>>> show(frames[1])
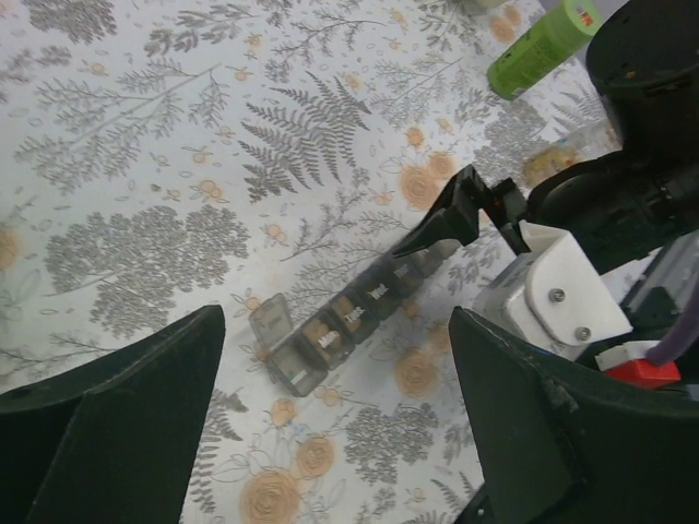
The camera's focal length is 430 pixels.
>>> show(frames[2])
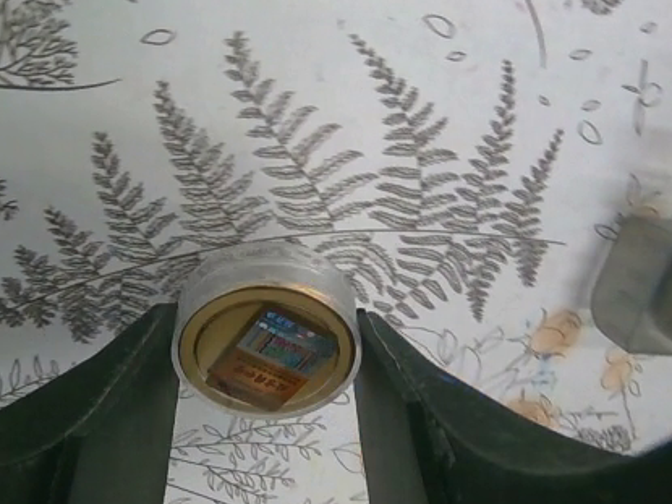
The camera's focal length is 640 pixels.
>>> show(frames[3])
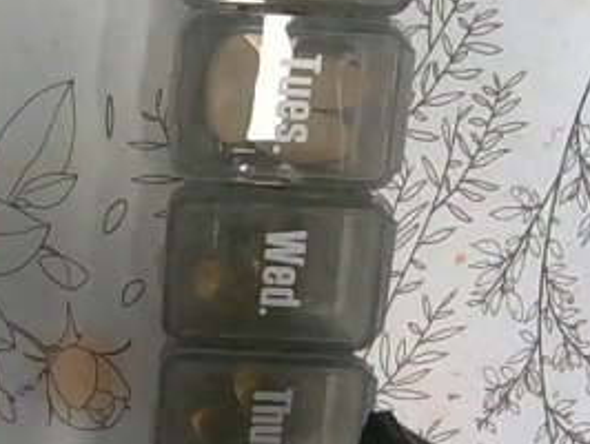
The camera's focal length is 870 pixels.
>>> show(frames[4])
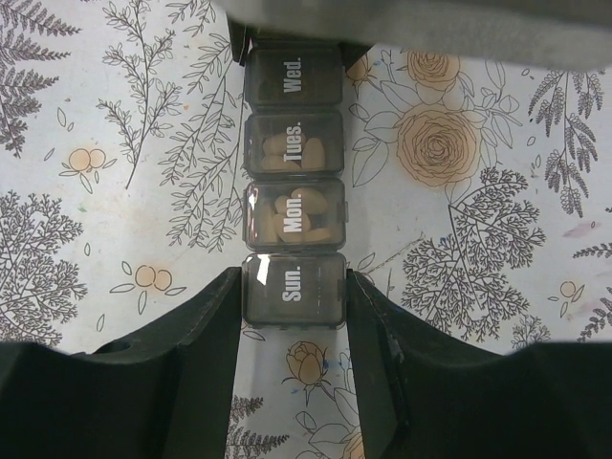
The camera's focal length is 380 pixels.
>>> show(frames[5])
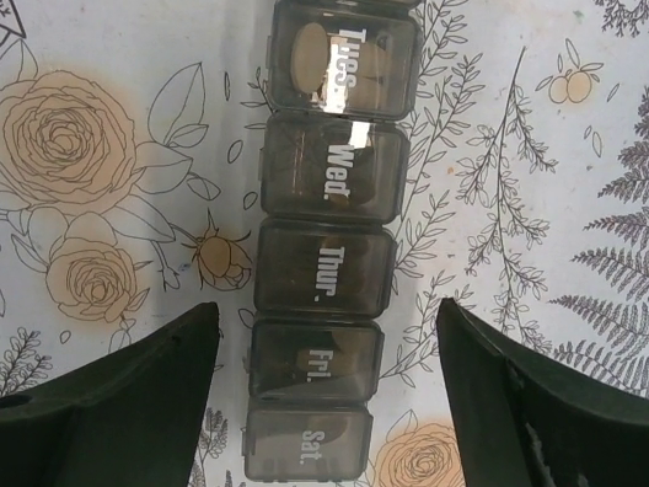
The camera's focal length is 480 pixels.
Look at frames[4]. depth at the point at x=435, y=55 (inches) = 7.1
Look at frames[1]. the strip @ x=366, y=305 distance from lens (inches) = 12.8
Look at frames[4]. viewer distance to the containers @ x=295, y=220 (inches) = 5.6
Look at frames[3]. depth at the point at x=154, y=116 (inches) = 6.6
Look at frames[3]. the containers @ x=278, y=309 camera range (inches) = 6.0
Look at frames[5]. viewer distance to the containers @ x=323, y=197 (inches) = 5.2
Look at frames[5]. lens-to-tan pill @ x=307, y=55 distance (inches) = 4.9
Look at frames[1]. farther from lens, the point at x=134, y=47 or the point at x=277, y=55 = point at x=277, y=55
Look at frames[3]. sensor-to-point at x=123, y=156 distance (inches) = 6.5
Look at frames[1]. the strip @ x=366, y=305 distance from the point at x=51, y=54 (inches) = 11.5
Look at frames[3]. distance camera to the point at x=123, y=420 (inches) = 6.8
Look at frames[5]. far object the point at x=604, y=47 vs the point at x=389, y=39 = point at x=604, y=47
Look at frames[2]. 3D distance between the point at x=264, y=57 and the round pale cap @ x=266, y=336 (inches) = 2.5
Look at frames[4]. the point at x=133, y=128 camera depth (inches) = 6.7
